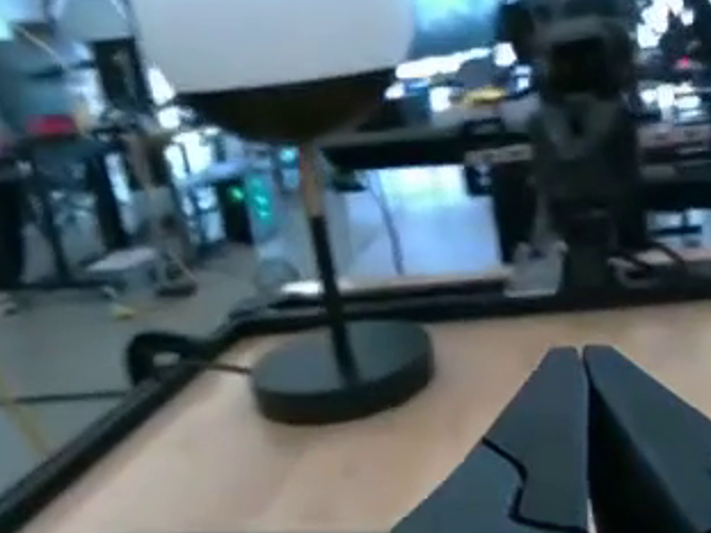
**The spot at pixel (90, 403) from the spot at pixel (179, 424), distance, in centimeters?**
253

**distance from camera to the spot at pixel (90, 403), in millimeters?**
3012

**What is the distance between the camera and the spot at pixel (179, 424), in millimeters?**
643

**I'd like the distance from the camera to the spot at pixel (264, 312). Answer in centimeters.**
84

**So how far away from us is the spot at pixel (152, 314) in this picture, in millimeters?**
3971

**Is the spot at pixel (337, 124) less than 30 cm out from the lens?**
No.

